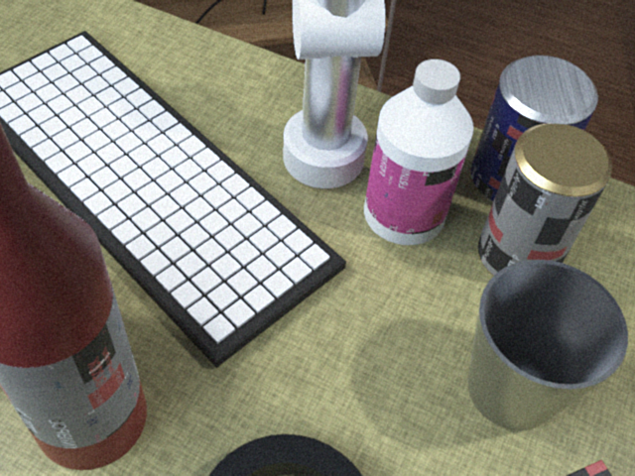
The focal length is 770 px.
Determine the distance from the can seen at (544,196) to the bottle seen at (418,157). Use a full sentence.
The Euclidean distance from the can seen at (544,196) to the bottle seen at (418,157) measures 89 mm.
Of the bottle seen at (418,157) and the spot at pixel (120,81), which lies nearer to the camera? Use a full sentence.
In this photo, of the bottle seen at (418,157) and the spot at pixel (120,81), the one closer to the camera is the bottle seen at (418,157).
Can you tell how far the can seen at (544,196) is from the camera? Use a full sentence.
The camera is separated from the can seen at (544,196) by 521 mm.
I need to know which of the spot at pixel (289,360) and the spot at pixel (295,175) is farther from the camera. Use a full sentence.
Of the spot at pixel (289,360) and the spot at pixel (295,175), the one with the larger depth is the spot at pixel (295,175).
